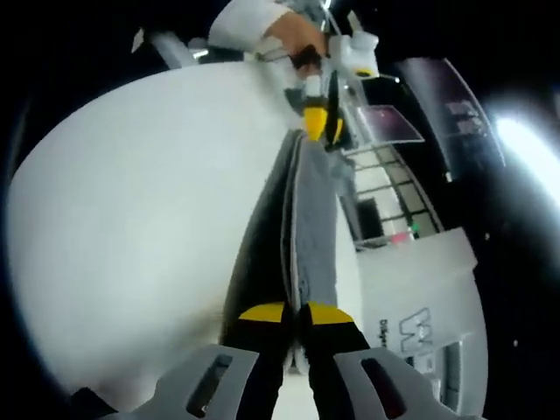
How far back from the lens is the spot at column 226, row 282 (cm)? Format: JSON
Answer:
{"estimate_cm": 10.2}
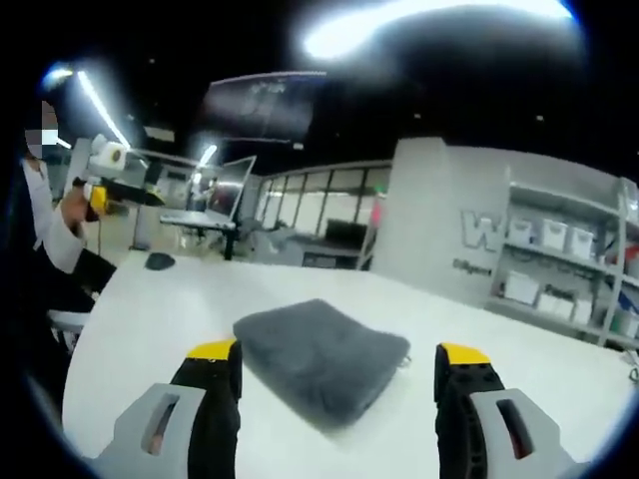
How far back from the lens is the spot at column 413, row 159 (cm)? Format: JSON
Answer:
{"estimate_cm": 290.7}
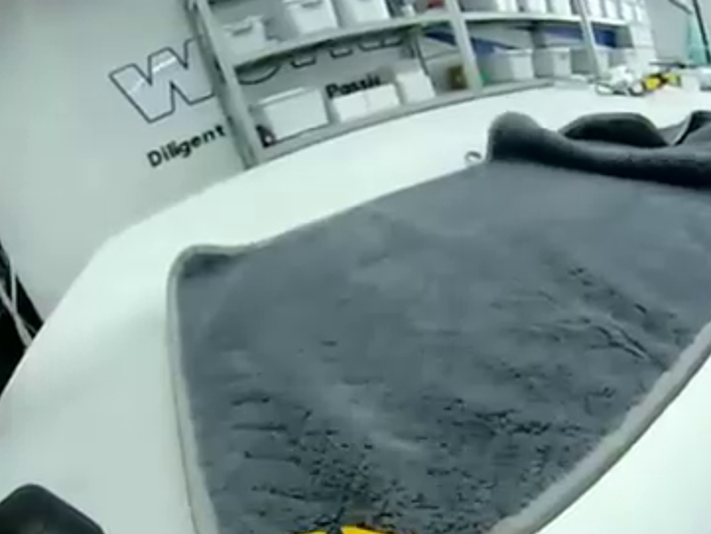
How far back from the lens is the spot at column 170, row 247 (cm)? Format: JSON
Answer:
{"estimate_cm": 55.1}
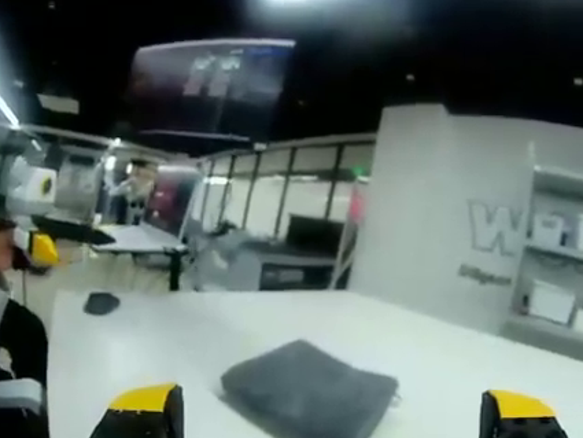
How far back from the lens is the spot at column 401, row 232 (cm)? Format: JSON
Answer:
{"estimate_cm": 298.5}
